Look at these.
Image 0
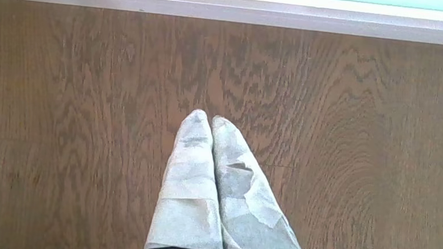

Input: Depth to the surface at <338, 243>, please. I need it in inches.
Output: 24.5 inches
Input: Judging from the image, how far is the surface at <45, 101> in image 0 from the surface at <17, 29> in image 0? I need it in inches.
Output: 4.8 inches
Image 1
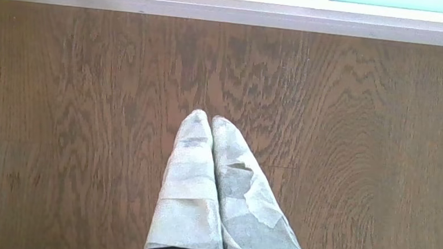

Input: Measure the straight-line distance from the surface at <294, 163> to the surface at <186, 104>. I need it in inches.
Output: 7.9 inches
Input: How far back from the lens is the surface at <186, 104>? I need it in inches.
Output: 23.1 inches
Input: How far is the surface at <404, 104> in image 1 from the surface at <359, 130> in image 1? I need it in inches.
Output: 3.4 inches
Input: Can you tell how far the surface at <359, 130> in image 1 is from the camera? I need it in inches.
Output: 24.9 inches
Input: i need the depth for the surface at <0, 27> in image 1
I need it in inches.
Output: 21.7 inches
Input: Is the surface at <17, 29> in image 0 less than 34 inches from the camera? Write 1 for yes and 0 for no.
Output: 1
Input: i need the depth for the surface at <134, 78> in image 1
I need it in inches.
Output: 22.7 inches
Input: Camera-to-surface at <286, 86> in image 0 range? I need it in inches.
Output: 24.0 inches
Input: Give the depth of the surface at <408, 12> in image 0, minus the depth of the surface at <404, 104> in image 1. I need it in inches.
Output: -3.7 inches
